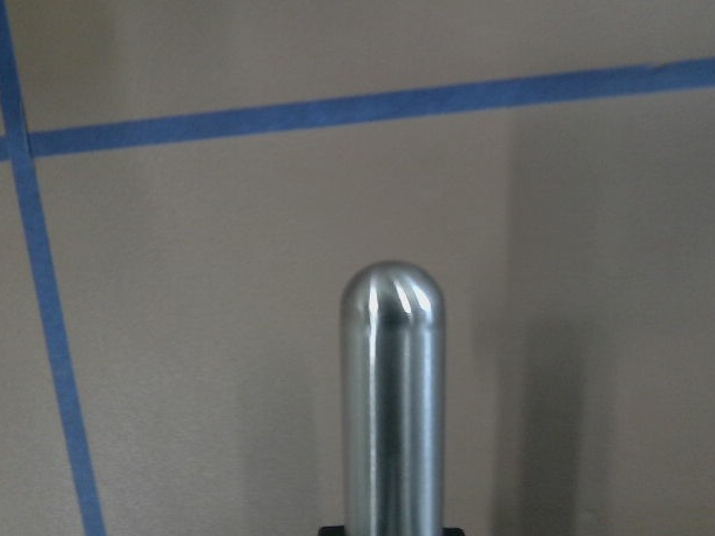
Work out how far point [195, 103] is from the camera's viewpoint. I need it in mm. 201 millimetres.
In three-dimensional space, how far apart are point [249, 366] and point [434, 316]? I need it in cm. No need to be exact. Somewhere around 8 centimetres.
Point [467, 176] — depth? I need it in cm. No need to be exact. It's about 19 centimetres away.
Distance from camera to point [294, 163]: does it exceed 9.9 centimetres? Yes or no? Yes
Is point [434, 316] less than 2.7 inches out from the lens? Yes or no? No
